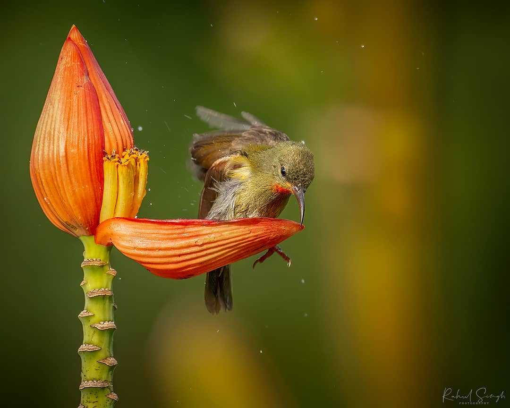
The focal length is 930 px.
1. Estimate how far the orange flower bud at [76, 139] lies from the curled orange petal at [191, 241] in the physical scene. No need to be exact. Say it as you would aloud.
three inches
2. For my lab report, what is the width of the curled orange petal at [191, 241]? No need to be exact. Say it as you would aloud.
one inch
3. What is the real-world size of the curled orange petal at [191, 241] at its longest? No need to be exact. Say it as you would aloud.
four inches
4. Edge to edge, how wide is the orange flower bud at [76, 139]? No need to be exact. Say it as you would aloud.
two inches
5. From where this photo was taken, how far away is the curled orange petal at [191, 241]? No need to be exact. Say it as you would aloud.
sixteen inches
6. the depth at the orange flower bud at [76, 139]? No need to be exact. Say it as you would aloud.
sixteen inches
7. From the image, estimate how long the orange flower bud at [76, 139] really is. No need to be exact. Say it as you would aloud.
four inches
